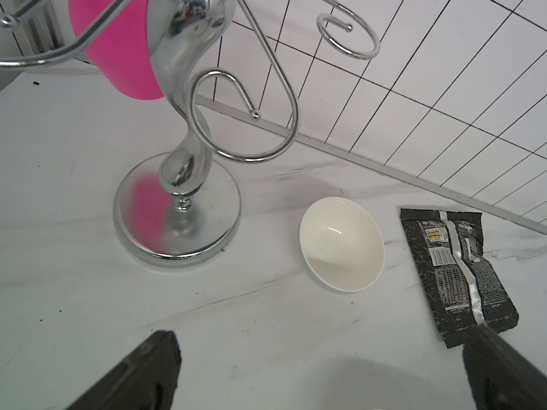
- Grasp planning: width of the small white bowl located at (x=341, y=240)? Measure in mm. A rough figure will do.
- 109 millimeters
